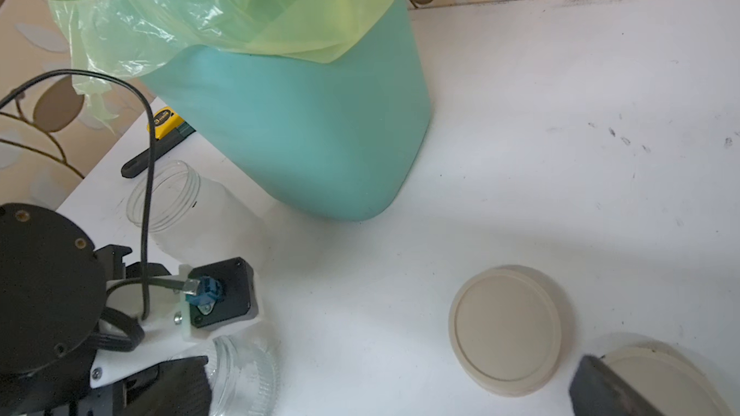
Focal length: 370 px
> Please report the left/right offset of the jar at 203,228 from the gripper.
left by 16.7 cm
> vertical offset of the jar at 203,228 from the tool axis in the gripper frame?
down by 10.3 cm
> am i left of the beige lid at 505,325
yes
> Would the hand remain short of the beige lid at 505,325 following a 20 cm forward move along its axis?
no
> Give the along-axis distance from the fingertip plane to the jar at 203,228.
21.0 cm
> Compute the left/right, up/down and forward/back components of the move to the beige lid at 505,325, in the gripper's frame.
right by 8.8 cm, then down by 13.0 cm, then forward by 13.4 cm
